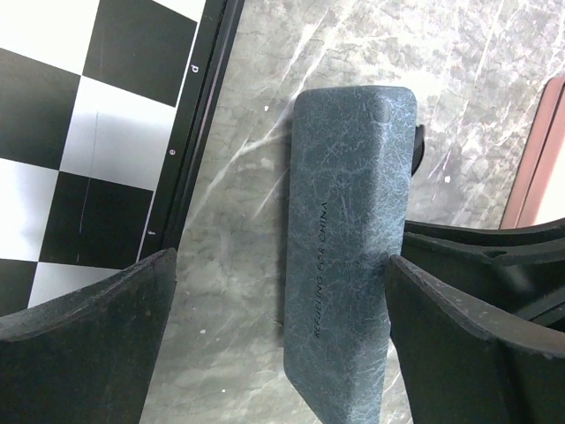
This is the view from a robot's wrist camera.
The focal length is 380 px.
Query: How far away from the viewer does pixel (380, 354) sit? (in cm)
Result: Depth: 16.0 cm.
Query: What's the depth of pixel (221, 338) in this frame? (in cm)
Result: It's 21.8 cm away.
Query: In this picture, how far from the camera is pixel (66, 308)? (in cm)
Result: 8.9 cm or so.
